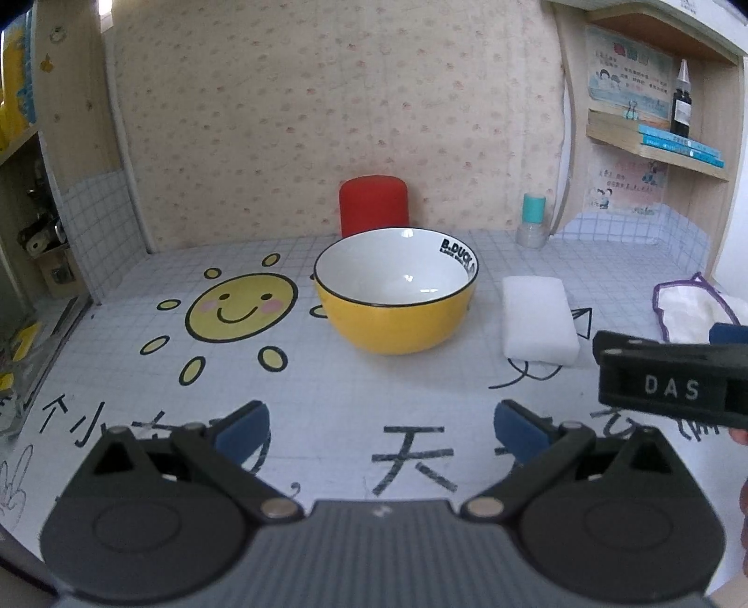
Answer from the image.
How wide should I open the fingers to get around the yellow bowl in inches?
3.8 inches
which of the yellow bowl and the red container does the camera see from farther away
The red container
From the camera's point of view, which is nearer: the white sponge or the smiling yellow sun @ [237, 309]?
The white sponge
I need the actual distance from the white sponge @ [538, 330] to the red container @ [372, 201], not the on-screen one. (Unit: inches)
8.2 inches
